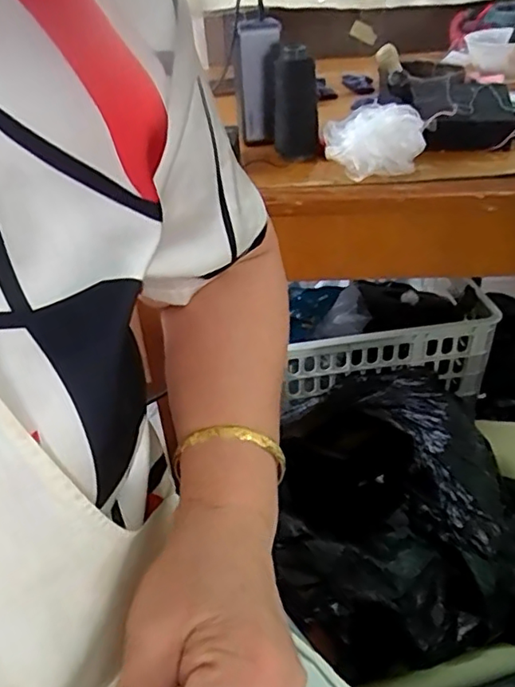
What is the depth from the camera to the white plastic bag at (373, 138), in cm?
59.2
